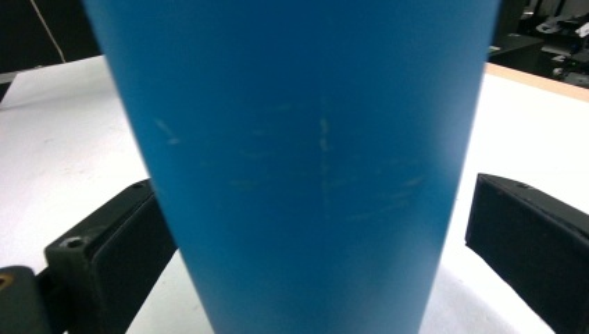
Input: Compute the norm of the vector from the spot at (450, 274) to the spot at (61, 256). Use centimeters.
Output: 15.7 cm
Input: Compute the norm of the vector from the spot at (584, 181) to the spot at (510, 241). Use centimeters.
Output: 17.6 cm
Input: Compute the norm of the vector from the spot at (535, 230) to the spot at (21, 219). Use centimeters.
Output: 27.3 cm
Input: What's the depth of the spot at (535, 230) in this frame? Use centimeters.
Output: 7.1 cm
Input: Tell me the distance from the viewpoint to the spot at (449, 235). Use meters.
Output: 0.167 m
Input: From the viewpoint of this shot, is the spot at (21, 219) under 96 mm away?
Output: No
